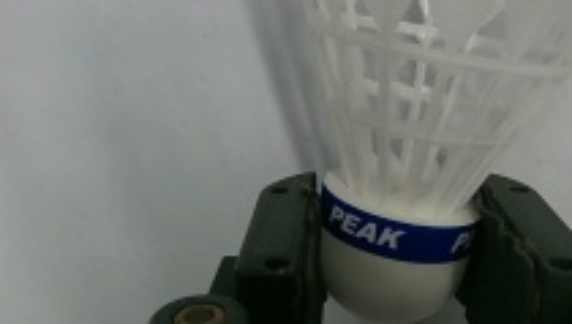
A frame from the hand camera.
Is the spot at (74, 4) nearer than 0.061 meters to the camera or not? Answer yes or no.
No.

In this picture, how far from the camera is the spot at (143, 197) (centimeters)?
13.0

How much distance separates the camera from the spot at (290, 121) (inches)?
4.8

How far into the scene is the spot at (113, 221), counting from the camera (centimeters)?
13.1

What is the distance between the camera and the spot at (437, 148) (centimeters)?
6.7

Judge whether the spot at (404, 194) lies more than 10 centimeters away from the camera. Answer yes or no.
No.

